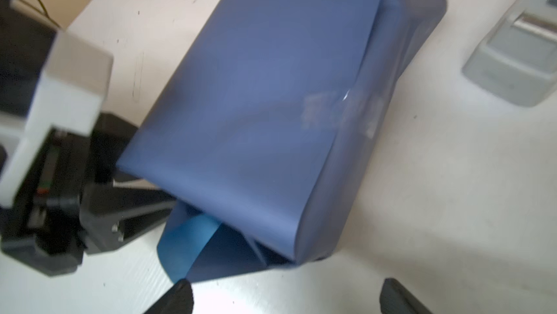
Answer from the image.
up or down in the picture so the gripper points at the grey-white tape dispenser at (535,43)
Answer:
Up.
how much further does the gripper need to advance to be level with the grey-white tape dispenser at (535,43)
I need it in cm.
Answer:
8.3 cm.
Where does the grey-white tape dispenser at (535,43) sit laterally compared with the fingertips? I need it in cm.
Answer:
Right: 14.6 cm.
